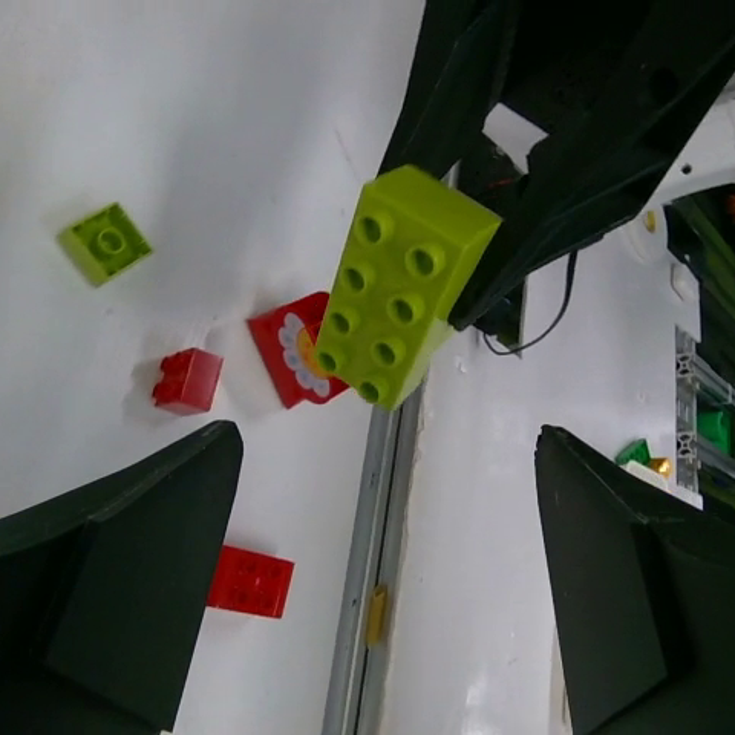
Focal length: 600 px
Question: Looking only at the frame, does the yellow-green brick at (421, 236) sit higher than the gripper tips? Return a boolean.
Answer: true

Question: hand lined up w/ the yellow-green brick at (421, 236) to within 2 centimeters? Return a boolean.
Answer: false

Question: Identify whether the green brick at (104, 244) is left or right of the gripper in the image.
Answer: left

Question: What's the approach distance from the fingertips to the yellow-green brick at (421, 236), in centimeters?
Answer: 3.8

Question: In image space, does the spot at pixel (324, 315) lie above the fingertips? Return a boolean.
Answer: true

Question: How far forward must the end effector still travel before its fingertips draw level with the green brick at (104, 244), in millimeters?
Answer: 168

